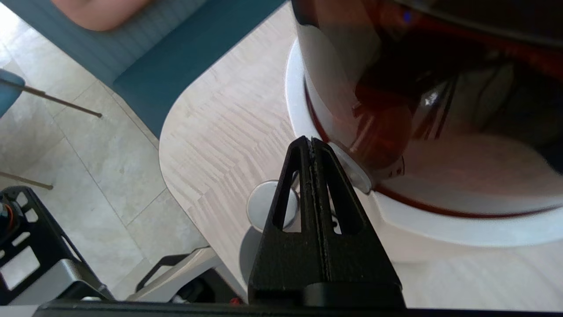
1. Report the depth value at the cup @ (x=259, y=204). Give it in metres. Reply in plain English.
The cup @ (x=259, y=204) sits about 0.132 m away.
2. Looking at this photo, would you say the spot at (x=233, y=209) is nearer to the camera than the spot at (x=517, y=209)?
No.
3. Let me know the depth of the spot at (x=169, y=207). Give it in metres. Reply in plain English.
It's about 1.297 m away.
4. how far between the spot at (x=169, y=207) and the cup @ (x=259, y=204)
Give it in metres. Reply in plain English.
I get 1.289 m.
5. Where along the depth axis is the spot at (x=24, y=197), counting from the camera, in metres? Reply in plain English.
Somewhere near 0.560 m.
